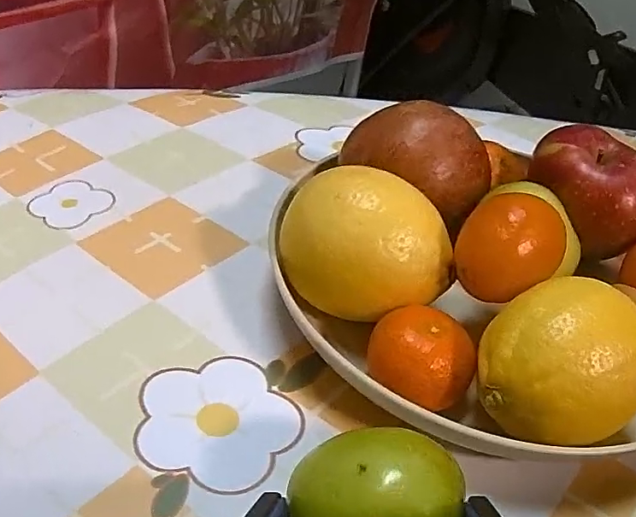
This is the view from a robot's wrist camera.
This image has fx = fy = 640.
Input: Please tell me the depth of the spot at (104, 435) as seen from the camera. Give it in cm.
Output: Somewhere near 19.6 centimeters.
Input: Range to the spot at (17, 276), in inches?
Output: Roughly 9.9 inches from the viewpoint.
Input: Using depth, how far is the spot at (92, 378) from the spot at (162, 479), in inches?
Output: Somewhere around 2.0 inches.
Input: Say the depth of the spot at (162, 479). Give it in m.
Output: Maybe 0.185 meters.
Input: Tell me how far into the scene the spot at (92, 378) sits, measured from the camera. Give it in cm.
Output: Looks like 21.4 centimeters.
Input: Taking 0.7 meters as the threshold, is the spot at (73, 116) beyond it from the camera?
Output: no
